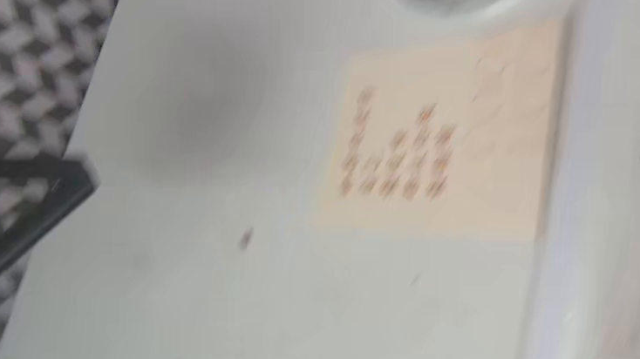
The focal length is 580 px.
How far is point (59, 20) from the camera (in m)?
0.600
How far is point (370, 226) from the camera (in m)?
0.314
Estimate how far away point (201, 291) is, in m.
0.388
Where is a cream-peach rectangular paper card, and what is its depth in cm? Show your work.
Pixel: (447, 111)
Endpoints: (431, 232), (446, 44)
Span in pixels = sqrt((446 - 431)^2 + (232 - 44)^2) = 189 px
True span: about 9.6 cm
Depth = focal length * true span / span in pixels = 580 * 9.6 / 189 = 29.5 cm
